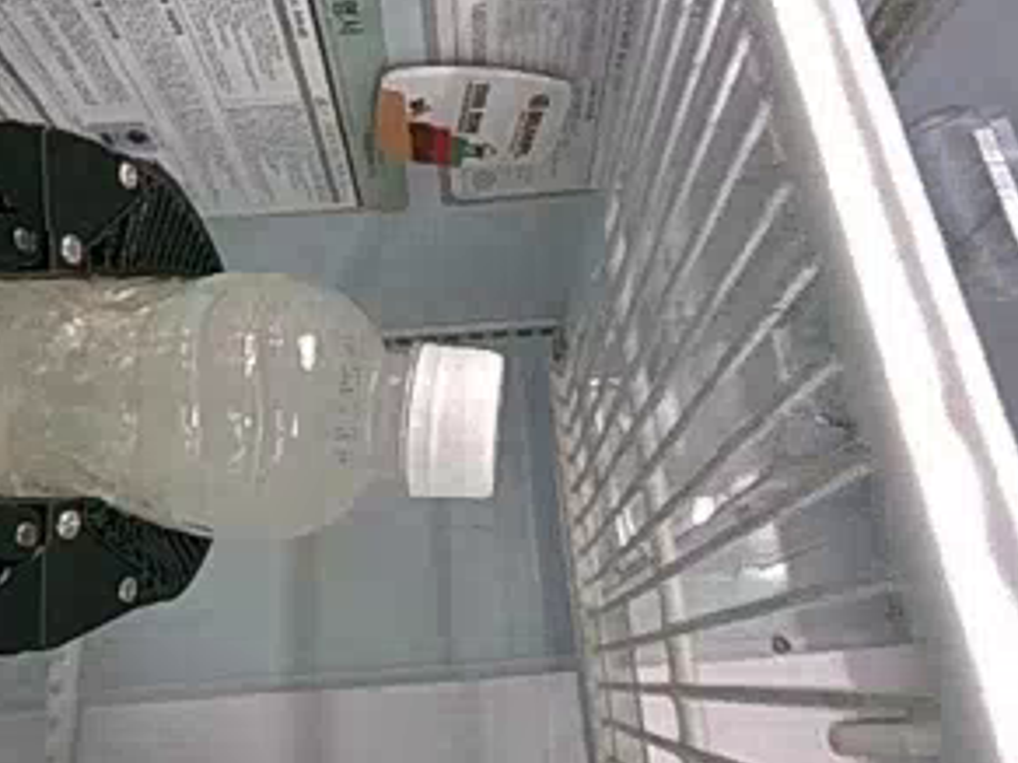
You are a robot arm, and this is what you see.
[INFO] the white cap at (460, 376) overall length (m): 0.03
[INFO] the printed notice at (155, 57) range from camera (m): 0.24
